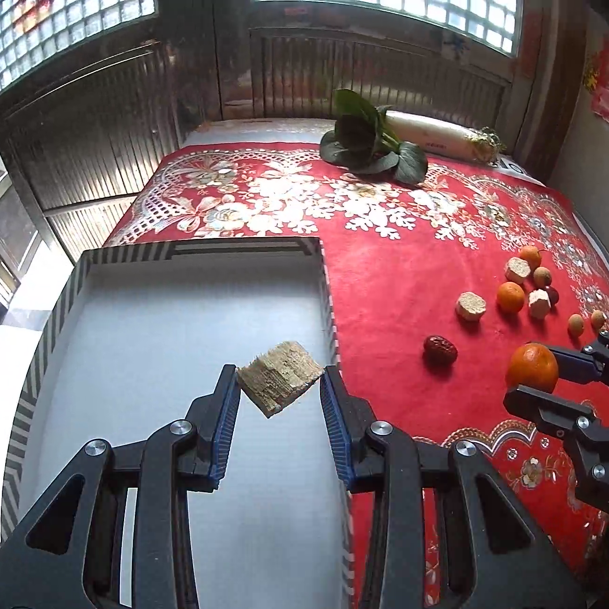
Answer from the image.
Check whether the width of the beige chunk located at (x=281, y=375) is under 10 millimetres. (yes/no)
no

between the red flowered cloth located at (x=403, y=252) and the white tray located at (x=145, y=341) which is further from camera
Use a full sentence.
Of the red flowered cloth located at (x=403, y=252) and the white tray located at (x=145, y=341), the one sitting further away is the red flowered cloth.

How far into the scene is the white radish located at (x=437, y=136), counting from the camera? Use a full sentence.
The distance from the camera to the white radish located at (x=437, y=136) is 39.8 centimetres.

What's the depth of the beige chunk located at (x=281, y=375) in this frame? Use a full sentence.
The range from the camera to the beige chunk located at (x=281, y=375) is 10.4 centimetres.

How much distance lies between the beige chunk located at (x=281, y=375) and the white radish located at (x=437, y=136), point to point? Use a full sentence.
Between the beige chunk located at (x=281, y=375) and the white radish located at (x=437, y=136), the distance is 52.6 centimetres.

